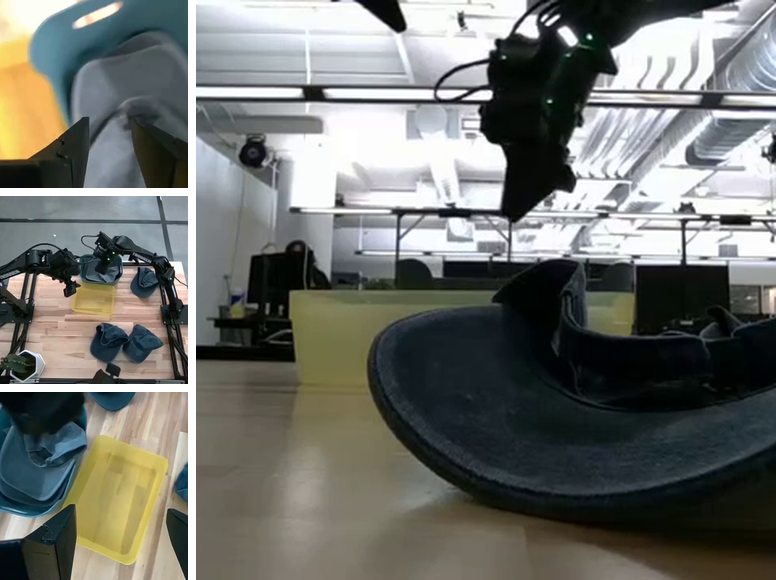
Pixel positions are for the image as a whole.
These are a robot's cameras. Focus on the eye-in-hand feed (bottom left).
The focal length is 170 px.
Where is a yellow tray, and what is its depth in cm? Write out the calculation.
Position in the image: (122, 505)
Edge pixels: (92, 550), (132, 446)
Size in pixels = √((132 - 92)² + (550 - 446)²) = 111 px
Actual size ≈ 26.6 cm
Depth = focal length × actual size / size in pixels = 170 × 26.6 / 111 = 40.7 cm
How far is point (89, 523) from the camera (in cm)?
42.5
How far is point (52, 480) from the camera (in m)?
0.399
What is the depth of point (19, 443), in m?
0.383
